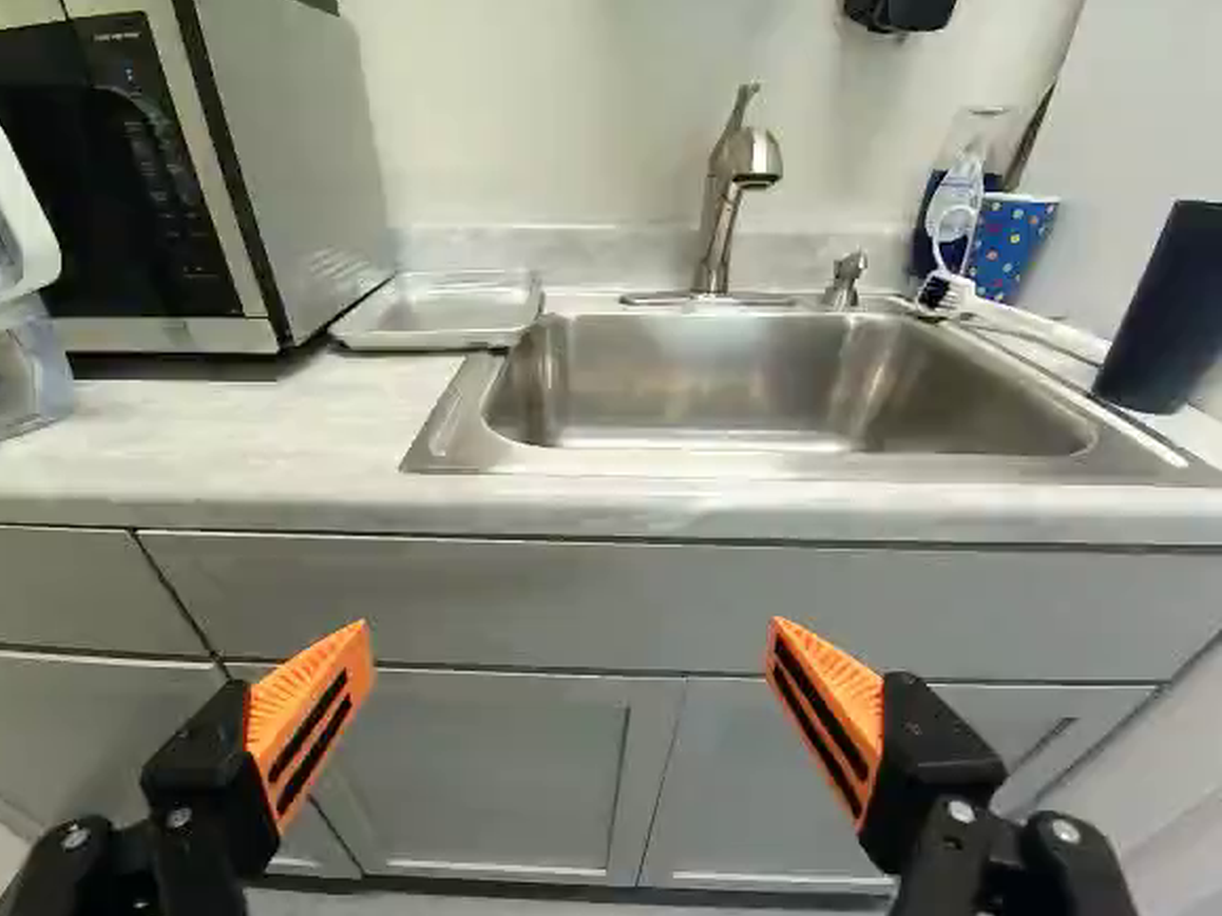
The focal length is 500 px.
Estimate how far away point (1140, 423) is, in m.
0.420
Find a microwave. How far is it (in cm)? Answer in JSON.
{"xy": [188, 129], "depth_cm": 38.9}
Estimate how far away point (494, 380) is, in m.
0.523
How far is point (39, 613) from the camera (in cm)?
43.5
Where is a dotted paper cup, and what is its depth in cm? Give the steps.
Pixel: (1018, 222)
Edges: (976, 237), (1037, 252)
Size in pixels = √((1037 - 976)² + (252 - 237)²) = 63 px
True size ≈ 7.5 cm
Depth = focal length · true size / size in pixels = 500 · 7.5 / 63 = 59.5 cm
